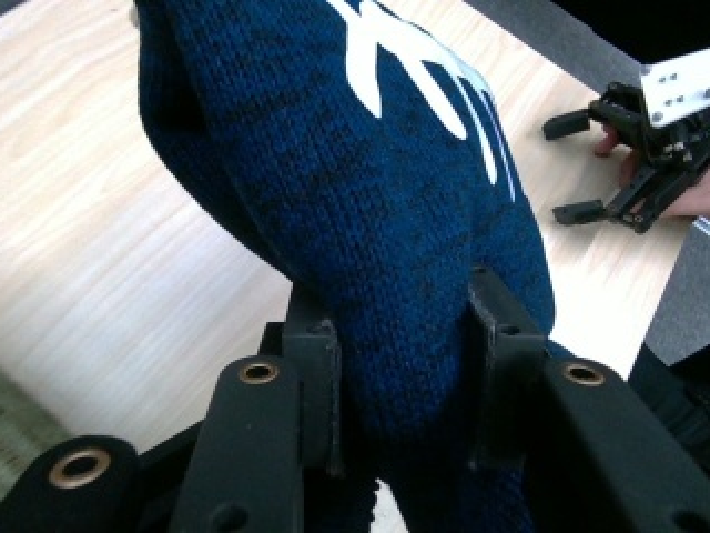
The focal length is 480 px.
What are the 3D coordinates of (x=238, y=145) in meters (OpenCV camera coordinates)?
(-0.019, -0.019, 0.077)

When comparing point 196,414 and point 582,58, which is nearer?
point 196,414

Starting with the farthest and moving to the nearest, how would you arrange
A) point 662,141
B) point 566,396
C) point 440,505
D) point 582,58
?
point 582,58 > point 662,141 > point 440,505 > point 566,396

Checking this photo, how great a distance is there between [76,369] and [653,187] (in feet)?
1.46

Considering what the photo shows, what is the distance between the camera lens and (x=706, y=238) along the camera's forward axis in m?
1.32

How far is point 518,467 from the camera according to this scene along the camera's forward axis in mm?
82

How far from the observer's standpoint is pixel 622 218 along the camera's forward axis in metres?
0.40

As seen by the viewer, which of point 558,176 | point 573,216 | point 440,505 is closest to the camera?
point 440,505

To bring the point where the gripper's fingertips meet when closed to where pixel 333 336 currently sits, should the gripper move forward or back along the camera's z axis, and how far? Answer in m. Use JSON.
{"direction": "back", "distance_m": 0.035}

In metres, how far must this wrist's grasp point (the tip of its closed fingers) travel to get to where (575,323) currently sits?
0.34

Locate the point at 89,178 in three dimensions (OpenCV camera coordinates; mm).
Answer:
(-202, -67, 363)

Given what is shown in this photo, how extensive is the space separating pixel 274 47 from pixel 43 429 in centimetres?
27.3

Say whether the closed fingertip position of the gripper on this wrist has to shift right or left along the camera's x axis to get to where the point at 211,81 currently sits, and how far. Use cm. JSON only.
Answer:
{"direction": "left", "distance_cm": 3.0}

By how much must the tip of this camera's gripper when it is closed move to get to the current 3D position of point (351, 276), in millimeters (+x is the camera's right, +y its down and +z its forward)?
(-9, -6, -34)

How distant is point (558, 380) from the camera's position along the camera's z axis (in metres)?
0.07

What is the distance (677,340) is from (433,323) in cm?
136.5

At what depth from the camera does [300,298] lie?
3.46 inches

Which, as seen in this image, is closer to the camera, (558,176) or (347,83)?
(347,83)

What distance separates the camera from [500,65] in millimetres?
499

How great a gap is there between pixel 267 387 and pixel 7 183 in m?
0.38

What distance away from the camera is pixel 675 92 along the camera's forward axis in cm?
32.3

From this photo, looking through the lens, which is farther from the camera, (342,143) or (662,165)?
(662,165)

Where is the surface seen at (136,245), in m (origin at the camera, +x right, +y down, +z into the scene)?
(-0.161, -0.015, 0.351)

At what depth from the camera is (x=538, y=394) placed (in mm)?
73

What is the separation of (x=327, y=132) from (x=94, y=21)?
0.45 metres

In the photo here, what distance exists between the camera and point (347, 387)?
0.275 feet

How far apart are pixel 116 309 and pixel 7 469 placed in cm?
15.3
